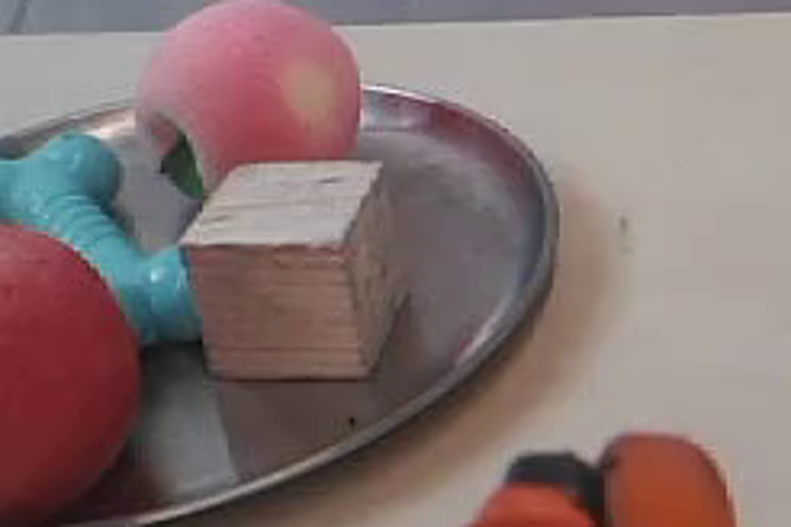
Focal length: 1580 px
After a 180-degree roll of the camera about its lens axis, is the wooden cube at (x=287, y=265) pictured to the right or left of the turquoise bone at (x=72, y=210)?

left

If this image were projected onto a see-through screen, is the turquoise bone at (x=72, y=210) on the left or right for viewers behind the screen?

right

